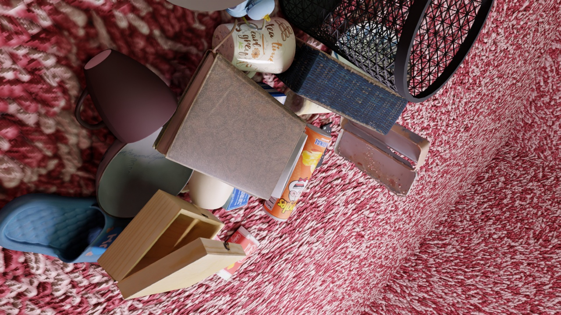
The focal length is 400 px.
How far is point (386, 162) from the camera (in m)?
0.879
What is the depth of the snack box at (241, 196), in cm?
69.6
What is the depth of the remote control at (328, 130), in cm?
93.9
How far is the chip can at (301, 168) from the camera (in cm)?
86.4
